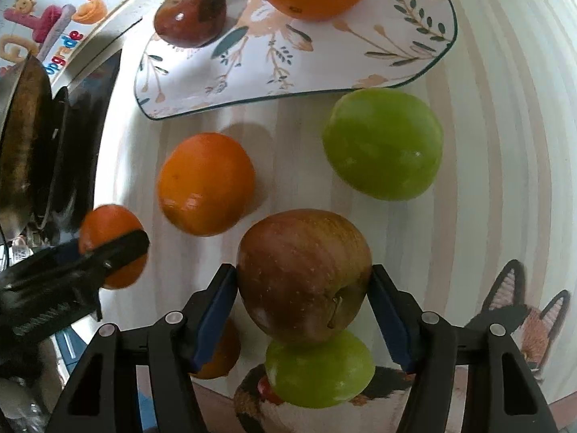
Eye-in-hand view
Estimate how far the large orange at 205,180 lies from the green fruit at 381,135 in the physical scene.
approx 9.0 cm

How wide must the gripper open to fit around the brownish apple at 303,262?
About 5.5 cm across.

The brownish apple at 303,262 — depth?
Around 8.7 cm.

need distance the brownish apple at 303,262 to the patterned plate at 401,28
16.6 cm

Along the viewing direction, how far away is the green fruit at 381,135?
The depth is 9.8 cm.

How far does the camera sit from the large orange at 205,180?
I'd say 12.4 cm.

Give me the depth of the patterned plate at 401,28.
Maybe 13.1 cm.

